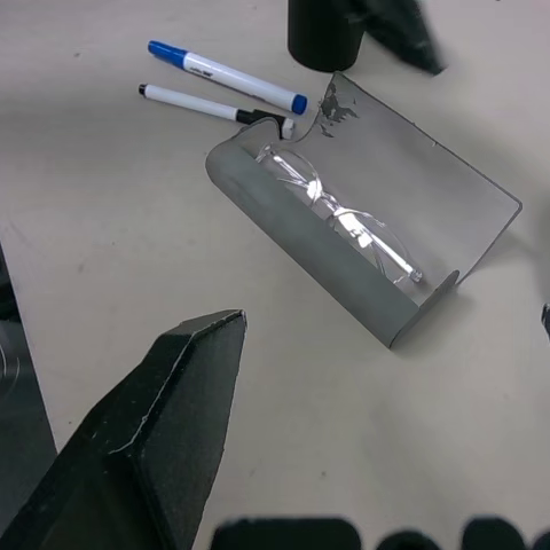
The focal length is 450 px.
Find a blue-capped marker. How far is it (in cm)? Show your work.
Pixel: (189, 62)
Endpoints: (148, 46), (306, 107)
Apparent size = sqrt((306 - 148)**2 + (107 - 46)**2) = 169 px
Real size ~ 12.5 cm
Depth = focal length * real size / apparent size = 450 * 12.5 / 169 = 33.3 cm
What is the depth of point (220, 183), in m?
0.266
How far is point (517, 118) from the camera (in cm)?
36.2
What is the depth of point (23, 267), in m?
0.227
